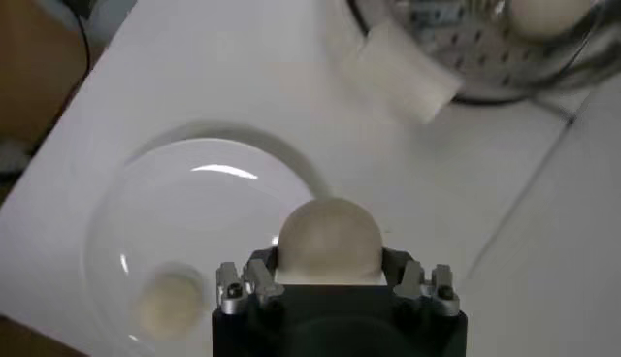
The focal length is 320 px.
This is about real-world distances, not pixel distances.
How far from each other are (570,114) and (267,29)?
18.59 inches

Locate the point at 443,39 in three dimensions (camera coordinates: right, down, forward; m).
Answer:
(0.125, -0.136, 0.305)

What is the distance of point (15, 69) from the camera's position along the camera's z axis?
1013mm

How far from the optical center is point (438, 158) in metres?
0.47

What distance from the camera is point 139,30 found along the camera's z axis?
1.296 ft

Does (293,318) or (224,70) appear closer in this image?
(293,318)

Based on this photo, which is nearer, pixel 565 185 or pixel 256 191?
pixel 256 191

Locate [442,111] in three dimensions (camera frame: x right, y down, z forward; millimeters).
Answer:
(187, -100, 459)

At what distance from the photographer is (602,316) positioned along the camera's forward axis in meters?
0.53

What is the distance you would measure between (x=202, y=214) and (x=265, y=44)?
0.796 feet

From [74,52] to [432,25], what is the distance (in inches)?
46.42

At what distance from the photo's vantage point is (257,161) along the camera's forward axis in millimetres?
418

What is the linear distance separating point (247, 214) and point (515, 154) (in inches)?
16.18

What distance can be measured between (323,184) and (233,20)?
0.25 m

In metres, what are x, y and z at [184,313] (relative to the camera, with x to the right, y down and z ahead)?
(-0.179, 0.185, 0.437)

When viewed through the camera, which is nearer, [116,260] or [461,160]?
[116,260]

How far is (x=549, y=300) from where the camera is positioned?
20.40 inches

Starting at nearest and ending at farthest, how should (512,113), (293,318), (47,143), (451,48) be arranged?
(293,318)
(451,48)
(47,143)
(512,113)

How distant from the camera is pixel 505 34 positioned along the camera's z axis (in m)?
0.31

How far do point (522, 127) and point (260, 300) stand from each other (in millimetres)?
491

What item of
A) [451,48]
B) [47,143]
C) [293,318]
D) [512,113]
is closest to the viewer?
[293,318]

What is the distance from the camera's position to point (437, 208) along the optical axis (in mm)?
477

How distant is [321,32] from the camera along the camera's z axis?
1.389ft
